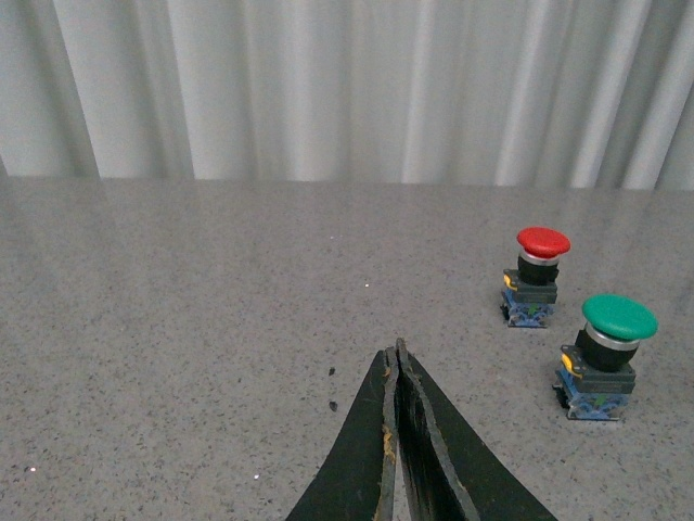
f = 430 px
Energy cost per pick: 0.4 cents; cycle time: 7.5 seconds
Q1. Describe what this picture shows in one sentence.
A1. Two mushroom-shaped push buttons, one red and one green, stand on a speckled grey surface in front of a pale curtain-like backdrop, with dark gripper jaws at the bottom edge.

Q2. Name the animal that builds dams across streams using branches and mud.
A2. The beaver builds dams across streams using branches and mud.

Q3. Taking the green-capped button at <607, 354> as the reference, how far behind it is point <436, 331> in depth?
A3. Compared with the green-capped button at <607, 354>, point <436, 331> is farther from the lens by 10.5 centimetres.

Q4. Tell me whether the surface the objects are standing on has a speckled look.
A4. Yes, the surface is covered in small speckles.

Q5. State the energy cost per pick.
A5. The energy cost per pick is 0.4 cents.

Q6. I'm trying to tell which is farther from the camera, point <268, 393> or point <531, 456>.
A6. Between point <268, 393> and point <531, 456>, the object deeper in the scene is point <268, 393>.

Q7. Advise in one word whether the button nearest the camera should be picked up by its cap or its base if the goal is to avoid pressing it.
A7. Base

